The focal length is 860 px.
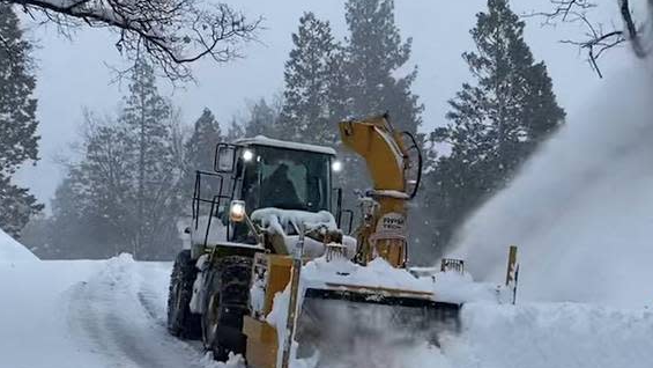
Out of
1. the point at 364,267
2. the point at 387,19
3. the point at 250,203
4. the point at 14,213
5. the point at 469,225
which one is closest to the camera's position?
the point at 364,267

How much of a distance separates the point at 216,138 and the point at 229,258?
5378 cm

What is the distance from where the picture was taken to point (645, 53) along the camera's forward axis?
1090cm

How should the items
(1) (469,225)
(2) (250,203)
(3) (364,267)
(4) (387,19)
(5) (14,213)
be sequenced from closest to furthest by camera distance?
1. (3) (364,267)
2. (2) (250,203)
3. (1) (469,225)
4. (5) (14,213)
5. (4) (387,19)

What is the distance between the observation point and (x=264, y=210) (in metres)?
11.1

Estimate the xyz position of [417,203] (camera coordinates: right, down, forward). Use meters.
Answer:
(3.64, 0.78, 34.70)

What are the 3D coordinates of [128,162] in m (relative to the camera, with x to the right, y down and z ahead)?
(-13.27, -1.42, 57.74)

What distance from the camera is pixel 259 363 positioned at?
8.66 metres

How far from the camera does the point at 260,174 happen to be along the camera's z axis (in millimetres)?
11322

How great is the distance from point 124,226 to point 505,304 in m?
50.2

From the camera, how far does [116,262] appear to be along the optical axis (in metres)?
25.6

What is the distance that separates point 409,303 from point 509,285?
1234 millimetres

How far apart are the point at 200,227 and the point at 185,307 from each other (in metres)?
1.22

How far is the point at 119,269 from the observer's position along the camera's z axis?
76.6 ft

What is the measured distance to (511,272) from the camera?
31.0 feet

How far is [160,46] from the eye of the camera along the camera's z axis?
12957mm

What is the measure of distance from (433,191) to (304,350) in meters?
24.4

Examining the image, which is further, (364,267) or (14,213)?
(14,213)

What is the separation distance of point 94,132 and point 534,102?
3650 centimetres

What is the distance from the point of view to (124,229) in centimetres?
5681

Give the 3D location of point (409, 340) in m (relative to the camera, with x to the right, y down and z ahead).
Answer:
(0.85, 1.60, 8.80)

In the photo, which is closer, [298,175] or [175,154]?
[298,175]
